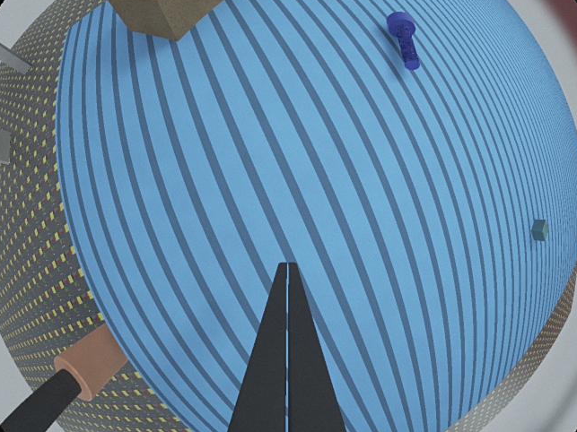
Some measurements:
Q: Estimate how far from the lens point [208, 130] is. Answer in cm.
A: about 19.4cm
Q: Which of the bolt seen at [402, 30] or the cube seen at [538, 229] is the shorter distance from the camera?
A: the bolt
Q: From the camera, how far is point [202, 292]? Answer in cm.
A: about 19.4cm
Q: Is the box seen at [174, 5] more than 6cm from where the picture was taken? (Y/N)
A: Y
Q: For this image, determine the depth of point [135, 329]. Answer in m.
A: about 0.188m
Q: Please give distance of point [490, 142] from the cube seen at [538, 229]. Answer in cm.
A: about 20.2cm
